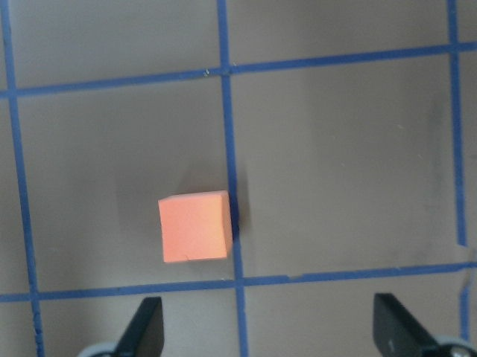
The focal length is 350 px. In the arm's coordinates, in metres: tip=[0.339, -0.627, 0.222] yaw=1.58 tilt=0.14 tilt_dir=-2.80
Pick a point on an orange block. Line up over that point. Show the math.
Orange block: pixel (196, 226)
Where the gripper would land: (262, 236)
Gap right in the picture: about -0.061 m
Gap up in the picture: about 0.019 m
Picture right, in the arm's axes = (cos(yaw), sin(yaw)) = (cos(1.58), sin(1.58)) = (-0.009, 1.000)
Picture up, in the arm's axes = (-sin(yaw), cos(yaw)) = (-1.000, -0.009)
Move = gap right * picture right + gap up * picture up = -0.061 * (-0.009, 1.000) + 0.019 * (-1.000, -0.009) = (-0.018, -0.061) m
Goal = tip + move = (0.339, -0.627) + (-0.018, -0.061) = (0.321, -0.688) m
Distance to move = sqrt((-0.018)^2 + (-0.061)^2) = 0.064 m
Already lined up (within 0.02 m)? 0.064 >= 0.02, so no
